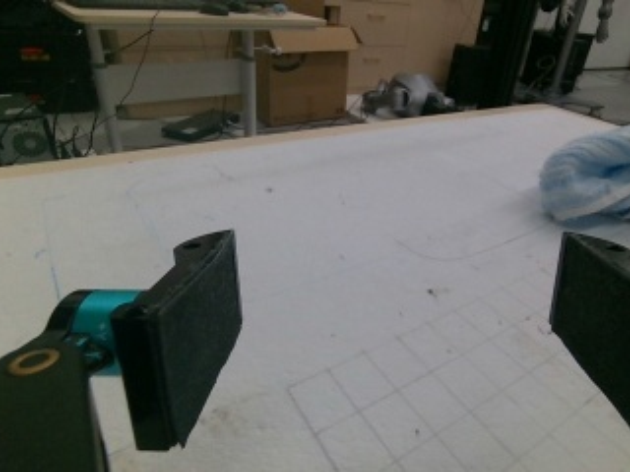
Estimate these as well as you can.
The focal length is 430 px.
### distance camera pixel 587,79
Around 3.690 metres.

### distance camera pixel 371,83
Around 2.976 metres.

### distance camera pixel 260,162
Around 0.382 metres.

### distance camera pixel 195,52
Around 1.964 metres.

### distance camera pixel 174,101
Around 2.333 metres.

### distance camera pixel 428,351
Around 0.197 metres.

